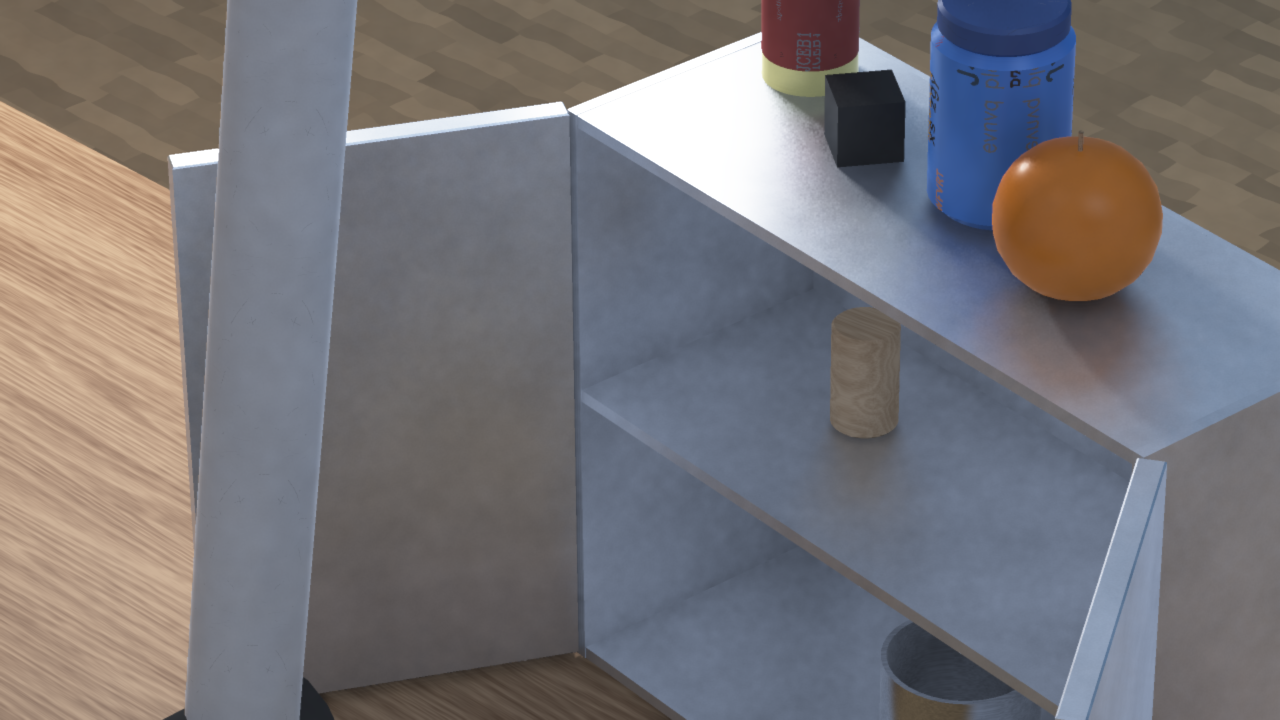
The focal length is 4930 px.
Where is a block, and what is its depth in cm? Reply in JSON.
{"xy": [864, 118], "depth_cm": 249.0}
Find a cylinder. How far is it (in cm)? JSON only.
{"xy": [864, 373], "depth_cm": 257.5}
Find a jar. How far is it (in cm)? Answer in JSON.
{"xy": [994, 96], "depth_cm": 240.1}
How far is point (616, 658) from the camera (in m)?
2.720
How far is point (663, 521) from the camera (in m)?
2.727
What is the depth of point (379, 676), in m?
2.706
